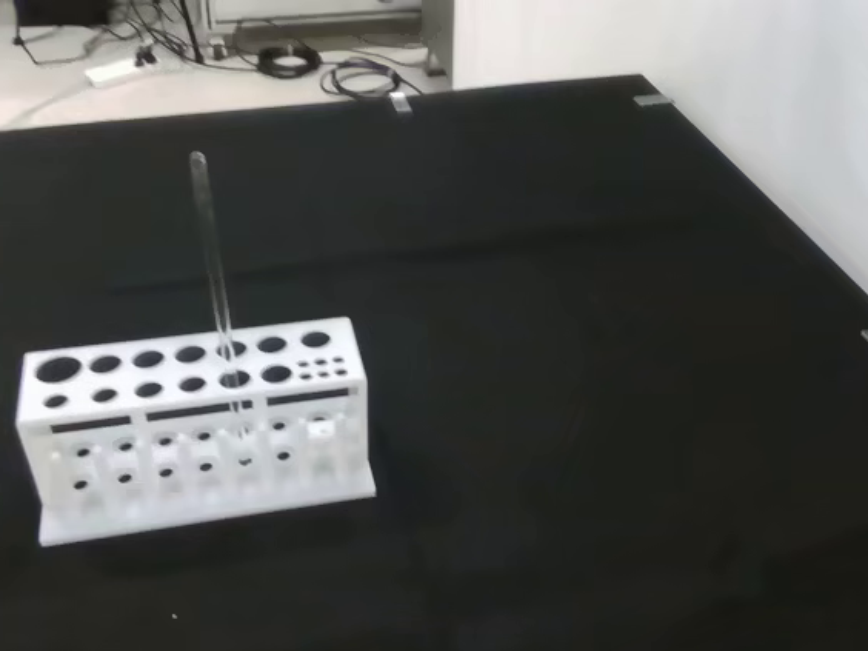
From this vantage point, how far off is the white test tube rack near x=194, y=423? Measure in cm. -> 64.4 centimetres
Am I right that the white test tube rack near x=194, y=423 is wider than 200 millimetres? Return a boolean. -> False
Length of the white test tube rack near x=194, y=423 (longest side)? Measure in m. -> 0.229 metres
